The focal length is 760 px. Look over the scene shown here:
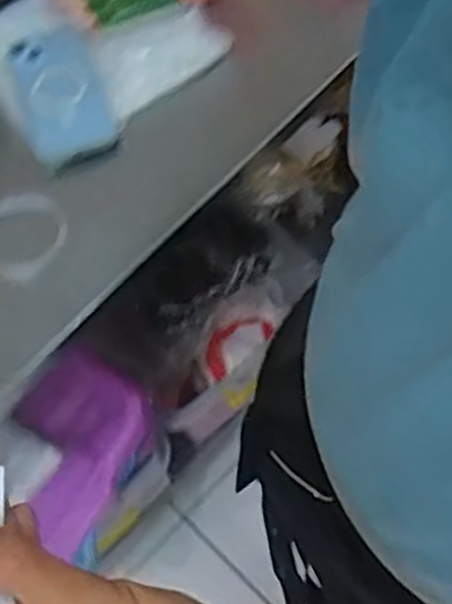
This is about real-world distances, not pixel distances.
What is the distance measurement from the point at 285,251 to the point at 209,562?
0.605 metres

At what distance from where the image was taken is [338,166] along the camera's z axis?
4.433 ft

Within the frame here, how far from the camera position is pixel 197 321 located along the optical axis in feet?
3.803

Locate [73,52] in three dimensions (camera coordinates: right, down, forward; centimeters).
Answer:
(-15.5, -25.5, 78.9)

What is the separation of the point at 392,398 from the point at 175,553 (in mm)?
1181

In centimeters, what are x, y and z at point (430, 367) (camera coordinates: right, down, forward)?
(7.8, 2.5, 28.3)

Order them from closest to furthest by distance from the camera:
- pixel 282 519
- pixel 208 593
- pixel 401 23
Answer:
pixel 401 23, pixel 282 519, pixel 208 593

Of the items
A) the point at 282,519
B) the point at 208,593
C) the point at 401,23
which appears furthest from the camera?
the point at 208,593

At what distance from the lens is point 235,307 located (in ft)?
3.983

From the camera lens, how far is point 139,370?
1124 mm

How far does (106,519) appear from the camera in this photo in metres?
1.062

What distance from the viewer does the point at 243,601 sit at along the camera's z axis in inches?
54.86

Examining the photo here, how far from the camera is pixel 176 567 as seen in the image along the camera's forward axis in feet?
4.557

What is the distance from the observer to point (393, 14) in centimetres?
27.4

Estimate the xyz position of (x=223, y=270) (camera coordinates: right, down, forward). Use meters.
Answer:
(-0.001, -0.047, 1.158)

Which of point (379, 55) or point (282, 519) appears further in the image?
point (282, 519)

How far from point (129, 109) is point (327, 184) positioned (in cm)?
64.7

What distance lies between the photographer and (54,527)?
3.220ft

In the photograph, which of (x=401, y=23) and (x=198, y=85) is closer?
(x=401, y=23)

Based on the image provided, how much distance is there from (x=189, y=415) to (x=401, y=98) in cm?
90.4

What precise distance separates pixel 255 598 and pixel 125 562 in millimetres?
249

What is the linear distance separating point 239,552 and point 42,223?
899 mm
